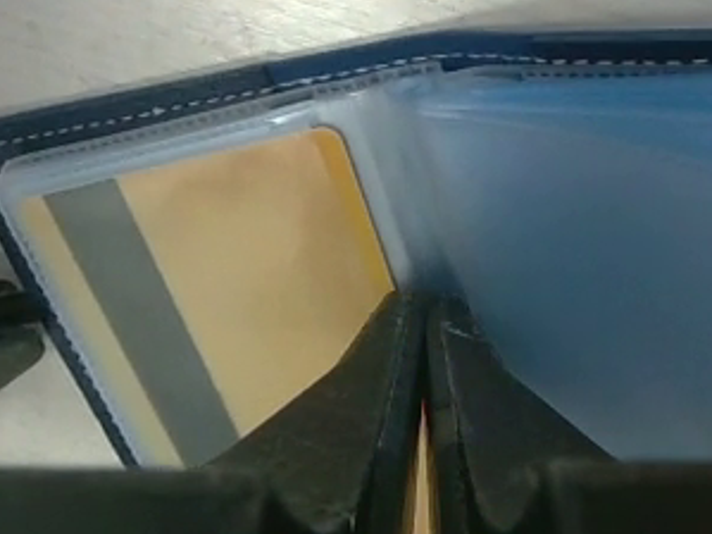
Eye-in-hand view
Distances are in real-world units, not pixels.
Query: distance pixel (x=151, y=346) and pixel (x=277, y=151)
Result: 4.5 centimeters.
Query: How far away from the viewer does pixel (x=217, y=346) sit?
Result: 15.8 centimeters.
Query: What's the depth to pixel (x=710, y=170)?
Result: 11.0 centimeters.
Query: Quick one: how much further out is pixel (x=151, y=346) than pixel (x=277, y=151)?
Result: 2.5 centimeters.
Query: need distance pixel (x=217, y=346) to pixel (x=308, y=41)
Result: 5.3 centimeters.
